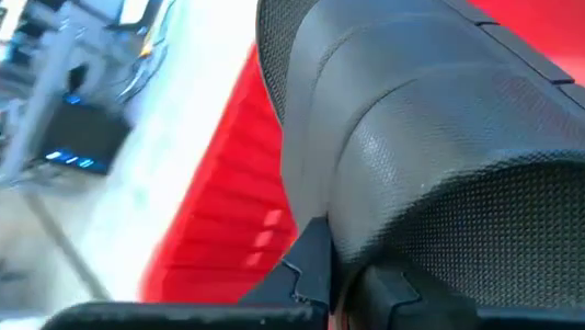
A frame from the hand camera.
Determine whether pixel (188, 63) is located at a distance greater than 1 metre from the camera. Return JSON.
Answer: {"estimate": true}
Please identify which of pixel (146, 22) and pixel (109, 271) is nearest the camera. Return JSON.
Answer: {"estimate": "pixel (109, 271)"}
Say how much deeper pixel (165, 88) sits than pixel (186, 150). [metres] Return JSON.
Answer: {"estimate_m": 0.33}
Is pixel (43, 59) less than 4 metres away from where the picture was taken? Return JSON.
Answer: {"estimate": true}
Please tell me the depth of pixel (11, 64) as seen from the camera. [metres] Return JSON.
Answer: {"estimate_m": 2.40}
